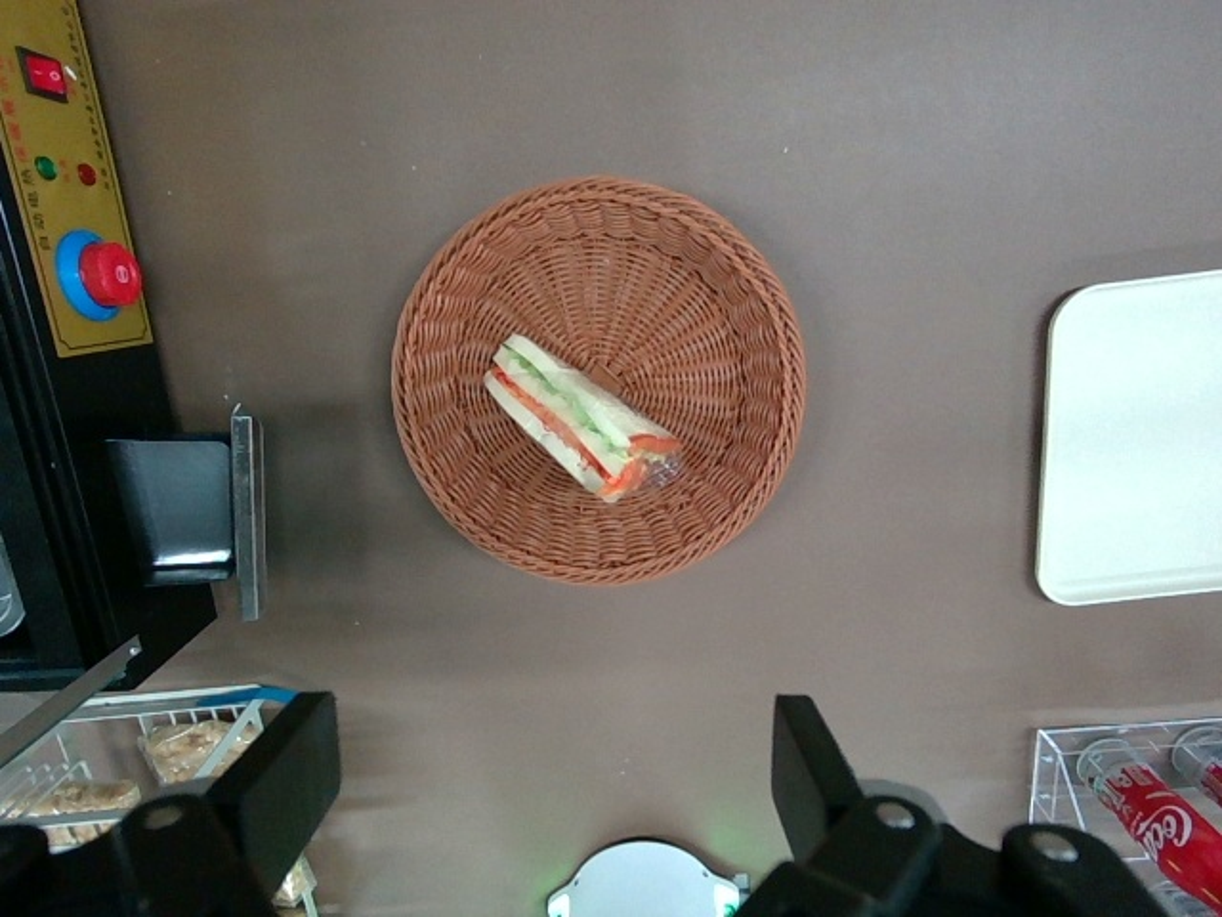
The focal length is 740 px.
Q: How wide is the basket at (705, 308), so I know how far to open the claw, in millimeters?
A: 295 millimeters
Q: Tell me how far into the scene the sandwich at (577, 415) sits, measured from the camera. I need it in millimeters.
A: 488 millimeters
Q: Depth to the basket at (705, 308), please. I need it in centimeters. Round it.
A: 55 centimeters
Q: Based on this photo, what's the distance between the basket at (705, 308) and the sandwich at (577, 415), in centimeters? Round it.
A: 14 centimeters
